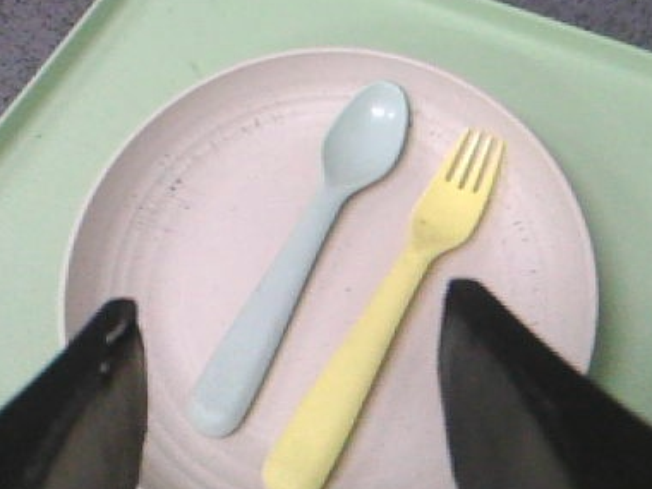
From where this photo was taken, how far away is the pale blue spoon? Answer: About 34.2 cm.
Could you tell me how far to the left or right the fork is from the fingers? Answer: Right: 3.4 cm.
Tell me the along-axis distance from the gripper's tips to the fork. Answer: About 18.0 cm.
